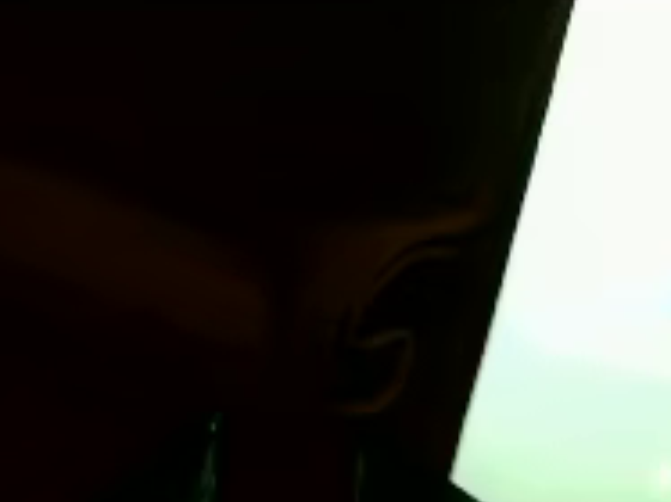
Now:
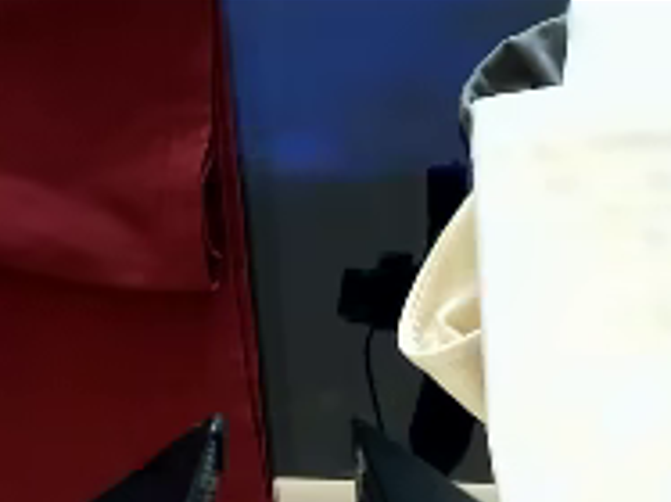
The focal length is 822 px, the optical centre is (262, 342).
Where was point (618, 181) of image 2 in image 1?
out of view
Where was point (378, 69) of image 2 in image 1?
out of view
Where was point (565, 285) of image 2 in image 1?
out of view
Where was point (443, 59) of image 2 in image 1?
out of view
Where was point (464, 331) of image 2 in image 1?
out of view
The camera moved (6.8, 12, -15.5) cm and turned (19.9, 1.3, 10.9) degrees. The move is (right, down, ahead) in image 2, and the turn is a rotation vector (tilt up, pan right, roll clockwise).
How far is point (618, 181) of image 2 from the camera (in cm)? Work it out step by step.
In image 1: out of view, so can't triangulate
Depth by eye ≈ 27.0 cm
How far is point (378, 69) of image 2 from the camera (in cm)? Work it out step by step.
In image 1: out of view, so can't triangulate
Depth by eye ≈ 35.6 cm
